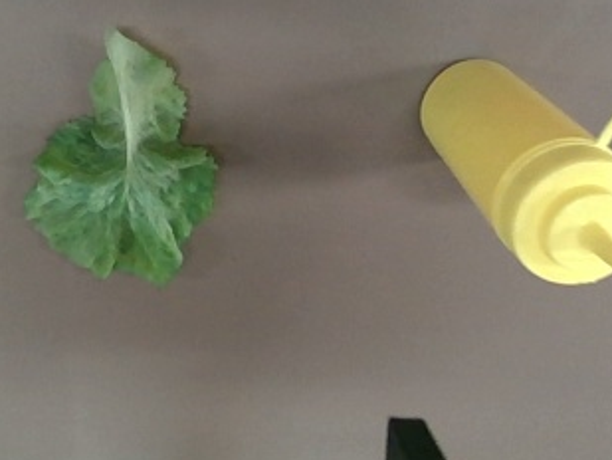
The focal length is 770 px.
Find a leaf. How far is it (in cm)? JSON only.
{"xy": [123, 193], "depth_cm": 48.4}
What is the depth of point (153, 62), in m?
0.448
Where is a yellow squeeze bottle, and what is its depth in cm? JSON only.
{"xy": [563, 203], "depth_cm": 32.3}
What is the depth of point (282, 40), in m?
0.467
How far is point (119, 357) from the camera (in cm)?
55.5
